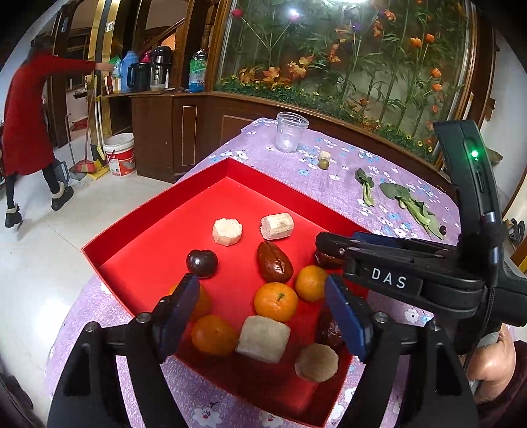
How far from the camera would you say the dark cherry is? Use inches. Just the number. 6.6
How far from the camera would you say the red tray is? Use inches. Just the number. 8.1
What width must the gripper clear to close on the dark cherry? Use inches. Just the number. 1.1
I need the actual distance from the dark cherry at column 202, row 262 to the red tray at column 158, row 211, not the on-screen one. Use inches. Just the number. 3.4
